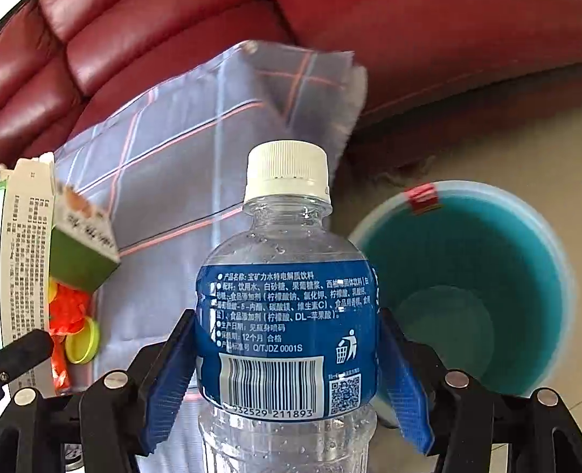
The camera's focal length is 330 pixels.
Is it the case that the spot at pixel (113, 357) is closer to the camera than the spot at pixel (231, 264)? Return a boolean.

false

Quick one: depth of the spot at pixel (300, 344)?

It's 87 millimeters away.

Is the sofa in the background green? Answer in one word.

No

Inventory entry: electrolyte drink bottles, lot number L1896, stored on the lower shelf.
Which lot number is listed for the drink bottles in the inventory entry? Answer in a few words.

Lot number L1896

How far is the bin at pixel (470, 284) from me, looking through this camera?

That's 434 millimeters.

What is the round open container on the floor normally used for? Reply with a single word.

Trash

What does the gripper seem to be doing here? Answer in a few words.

Picking up a plastic bottle

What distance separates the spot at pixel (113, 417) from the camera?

Looks like 58 millimeters.

